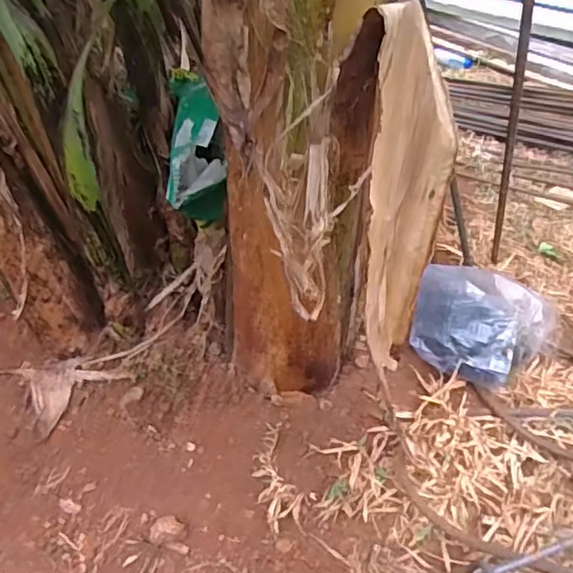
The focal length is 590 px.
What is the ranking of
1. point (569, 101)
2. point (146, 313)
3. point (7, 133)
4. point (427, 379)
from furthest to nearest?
point (569, 101) → point (146, 313) → point (427, 379) → point (7, 133)

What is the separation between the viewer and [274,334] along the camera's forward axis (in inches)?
32.13

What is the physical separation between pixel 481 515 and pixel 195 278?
574 mm

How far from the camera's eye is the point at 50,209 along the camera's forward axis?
0.892 m

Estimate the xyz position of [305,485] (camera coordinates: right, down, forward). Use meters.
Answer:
(0.026, 0.273, 0.809)

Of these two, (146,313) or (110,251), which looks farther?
(146,313)

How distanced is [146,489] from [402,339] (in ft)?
1.436

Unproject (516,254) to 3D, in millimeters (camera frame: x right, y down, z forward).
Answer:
(489, -67, 1250)

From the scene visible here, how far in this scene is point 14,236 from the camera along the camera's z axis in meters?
0.857

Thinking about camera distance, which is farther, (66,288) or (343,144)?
(66,288)

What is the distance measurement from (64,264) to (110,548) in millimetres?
427

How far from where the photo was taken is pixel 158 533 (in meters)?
0.779

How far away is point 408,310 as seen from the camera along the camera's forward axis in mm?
720

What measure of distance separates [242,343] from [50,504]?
363 mm

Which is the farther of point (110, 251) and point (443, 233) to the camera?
point (443, 233)

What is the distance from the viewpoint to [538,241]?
1.505 m

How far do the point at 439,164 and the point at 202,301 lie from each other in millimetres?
513

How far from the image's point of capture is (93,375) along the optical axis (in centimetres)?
95.5

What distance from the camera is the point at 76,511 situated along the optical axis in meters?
0.845

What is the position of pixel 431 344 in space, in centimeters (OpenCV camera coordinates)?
(21.5, 8.6, 87.6)

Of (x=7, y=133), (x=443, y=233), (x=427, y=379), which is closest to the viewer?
(x=7, y=133)

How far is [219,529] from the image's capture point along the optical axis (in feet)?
2.637

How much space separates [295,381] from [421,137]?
0.431 m
